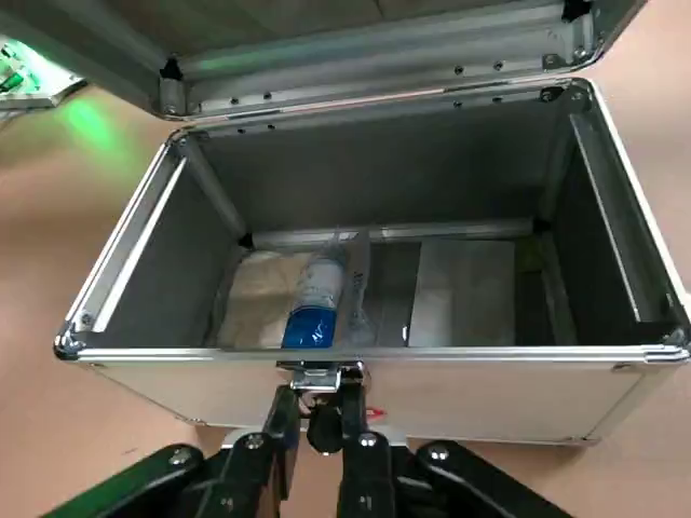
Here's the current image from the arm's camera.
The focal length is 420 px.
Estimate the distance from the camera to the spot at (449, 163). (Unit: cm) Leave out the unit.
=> 26.8
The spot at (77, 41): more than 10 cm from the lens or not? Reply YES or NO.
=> YES
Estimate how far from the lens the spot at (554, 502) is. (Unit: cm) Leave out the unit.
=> 20.8
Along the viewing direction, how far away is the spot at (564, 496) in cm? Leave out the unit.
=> 20.9
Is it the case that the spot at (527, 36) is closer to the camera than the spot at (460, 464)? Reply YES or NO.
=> NO
